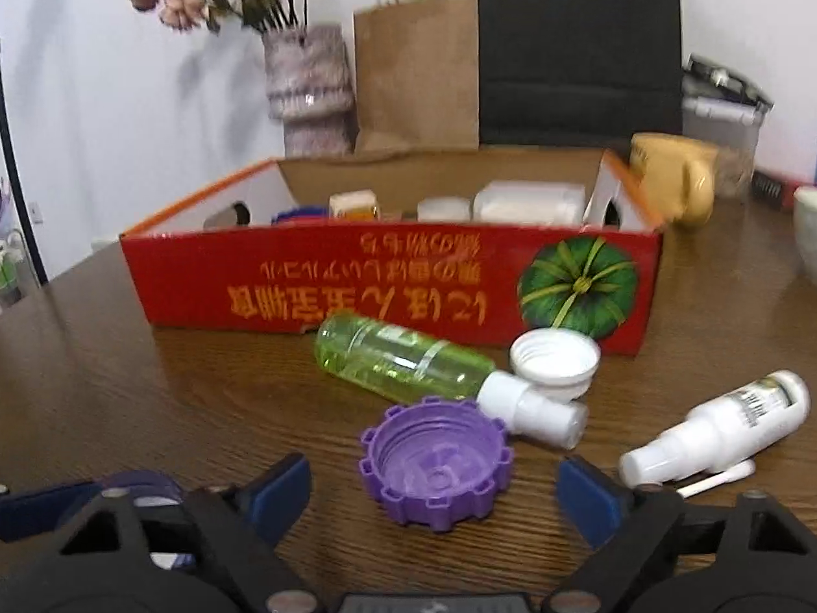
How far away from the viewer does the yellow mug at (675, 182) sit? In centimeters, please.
40.5

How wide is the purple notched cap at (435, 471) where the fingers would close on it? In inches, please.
1.9

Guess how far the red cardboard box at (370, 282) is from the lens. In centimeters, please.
24.4

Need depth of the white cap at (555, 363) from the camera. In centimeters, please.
21.3

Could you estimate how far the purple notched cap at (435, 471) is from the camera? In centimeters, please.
15.6

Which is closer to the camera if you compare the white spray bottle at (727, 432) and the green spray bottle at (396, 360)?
white spray bottle

